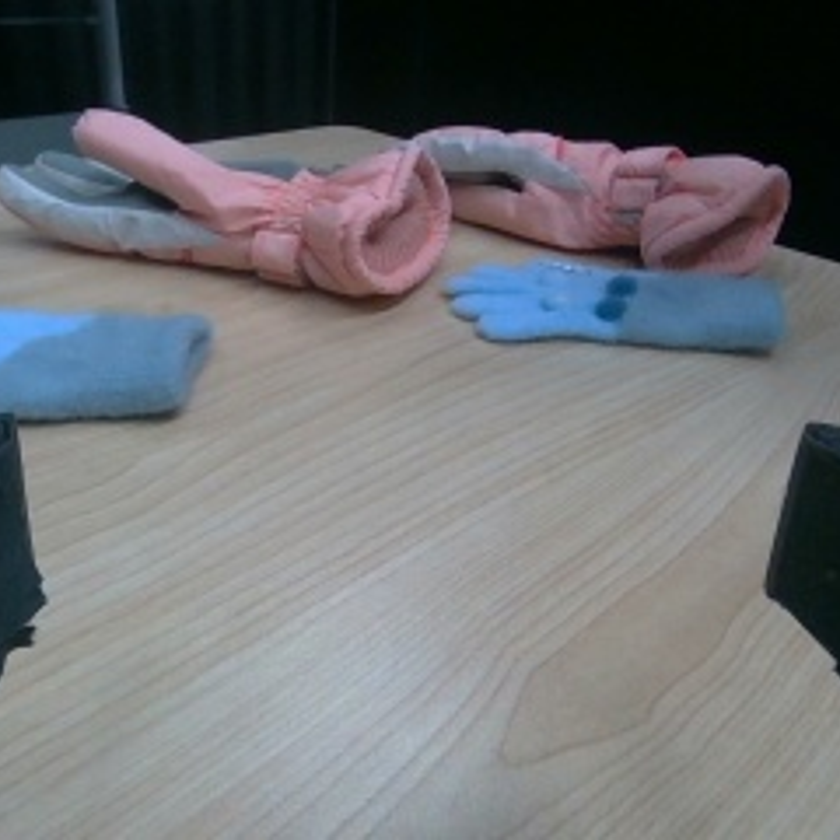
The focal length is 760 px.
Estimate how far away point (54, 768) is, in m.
0.140
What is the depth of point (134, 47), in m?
1.473
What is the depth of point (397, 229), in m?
0.332
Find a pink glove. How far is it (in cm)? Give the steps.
Position in the image: (582, 197)
Opposite edges: (592, 245), (607, 145)
Size in pixels = sqrt((607 - 592)^2 + (245 - 145)^2) = 101 px
True size ≈ 5.2 cm
Distance from the camera = focal length * true size / size in pixels = 760 * 5.2 / 101 = 39.1 cm
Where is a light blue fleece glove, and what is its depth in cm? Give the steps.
Position in the image: (547, 299)
Opposite edges: (452, 298), (781, 311)
Size in pixels = sqrt((781 - 452)^2 + (311 - 298)^2) = 329 px
True size ≈ 12.8 cm
Distance from the camera = focal length * true size / size in pixels = 760 * 12.8 / 329 = 29.6 cm
